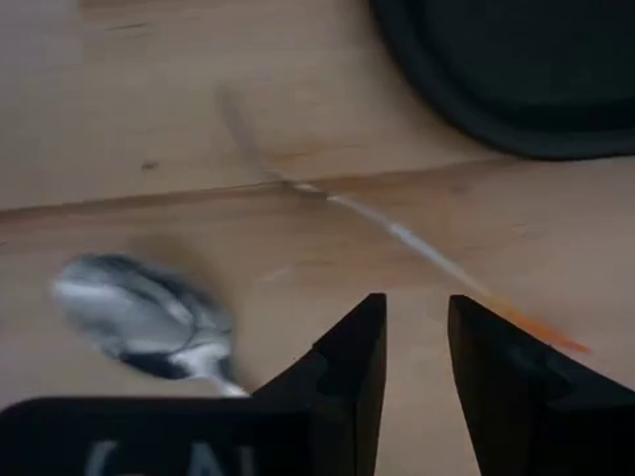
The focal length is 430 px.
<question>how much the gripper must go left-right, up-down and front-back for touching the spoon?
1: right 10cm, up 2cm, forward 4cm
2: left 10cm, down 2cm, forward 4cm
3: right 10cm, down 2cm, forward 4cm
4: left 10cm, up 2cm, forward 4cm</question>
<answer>2</answer>
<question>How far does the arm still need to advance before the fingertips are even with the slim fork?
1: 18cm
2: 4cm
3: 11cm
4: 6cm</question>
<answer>4</answer>
